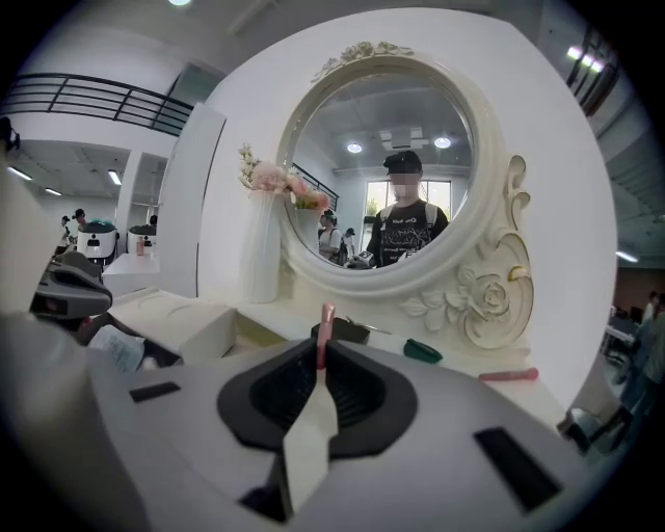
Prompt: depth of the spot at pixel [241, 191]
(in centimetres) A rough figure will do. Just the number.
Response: 54

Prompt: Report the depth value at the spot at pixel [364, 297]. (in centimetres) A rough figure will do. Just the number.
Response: 27

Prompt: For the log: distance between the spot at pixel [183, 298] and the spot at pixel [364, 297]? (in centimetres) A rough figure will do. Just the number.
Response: 38

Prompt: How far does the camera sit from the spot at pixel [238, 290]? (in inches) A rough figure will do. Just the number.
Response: 13

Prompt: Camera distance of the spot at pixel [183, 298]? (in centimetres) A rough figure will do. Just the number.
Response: 28

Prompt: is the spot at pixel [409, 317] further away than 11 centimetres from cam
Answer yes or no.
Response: Yes.

